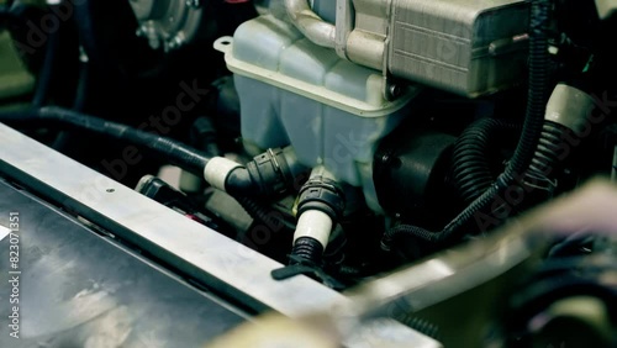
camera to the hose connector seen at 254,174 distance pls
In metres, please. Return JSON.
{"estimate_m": 1.382}
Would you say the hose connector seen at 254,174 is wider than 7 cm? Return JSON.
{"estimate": false}
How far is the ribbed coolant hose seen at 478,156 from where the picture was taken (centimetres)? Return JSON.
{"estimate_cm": 123.2}
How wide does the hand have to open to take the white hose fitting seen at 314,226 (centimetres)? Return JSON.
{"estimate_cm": 3.7}
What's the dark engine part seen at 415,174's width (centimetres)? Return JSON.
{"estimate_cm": 9.9}
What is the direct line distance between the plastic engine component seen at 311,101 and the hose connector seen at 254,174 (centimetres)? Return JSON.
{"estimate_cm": 11.7}
